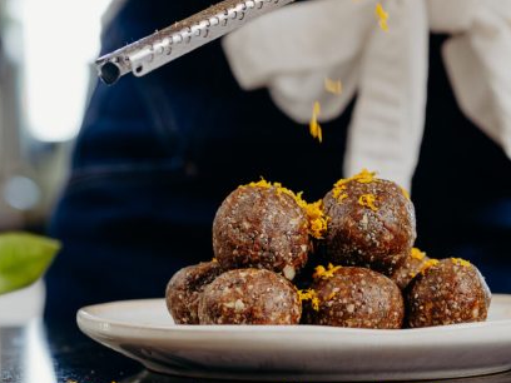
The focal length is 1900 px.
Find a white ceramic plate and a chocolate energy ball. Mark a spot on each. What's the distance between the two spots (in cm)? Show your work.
White ceramic plate: pixel (333, 343), depth ≈ 66.1 cm
Chocolate energy ball: pixel (249, 299), depth ≈ 68.8 cm
Difference across the image ≈ 3.3 cm
Depth difference = 68.8 - 66.1 = 2.7 cm
Straight-line distance = √(difference across the image² + depth difference²) = √(3.3² + 2.7²) = 4.3 cm
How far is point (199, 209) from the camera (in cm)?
98.7
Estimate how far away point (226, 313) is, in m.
0.69
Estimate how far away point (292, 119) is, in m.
0.97
